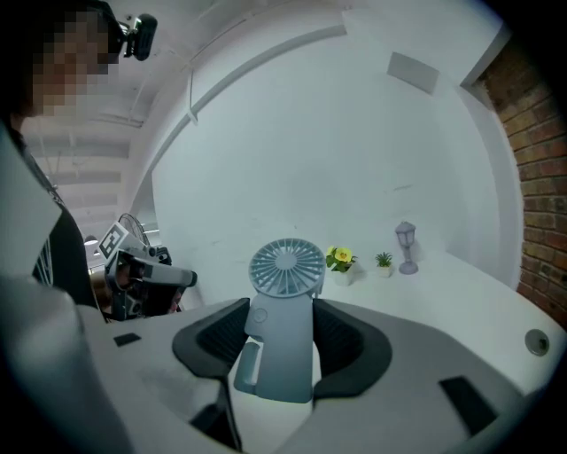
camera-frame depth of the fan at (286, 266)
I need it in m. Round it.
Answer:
It's roughly 0.12 meters from the lens.
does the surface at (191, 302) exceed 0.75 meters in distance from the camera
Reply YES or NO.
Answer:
YES
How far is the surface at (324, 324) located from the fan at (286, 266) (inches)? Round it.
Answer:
I'd say 2 inches.
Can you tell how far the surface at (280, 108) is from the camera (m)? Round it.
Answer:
Maybe 0.54 meters.
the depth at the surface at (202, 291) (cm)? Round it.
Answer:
That's 96 centimeters.
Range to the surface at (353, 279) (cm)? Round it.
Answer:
48 centimeters from the camera.
